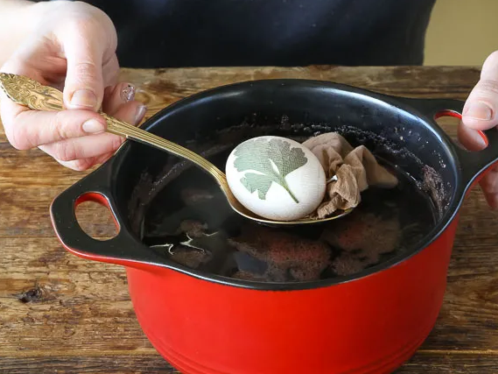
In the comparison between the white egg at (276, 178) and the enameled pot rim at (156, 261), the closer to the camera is the enameled pot rim.
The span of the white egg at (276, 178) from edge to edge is 4.9 cm.
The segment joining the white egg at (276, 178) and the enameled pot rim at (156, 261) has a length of 12.4 cm.
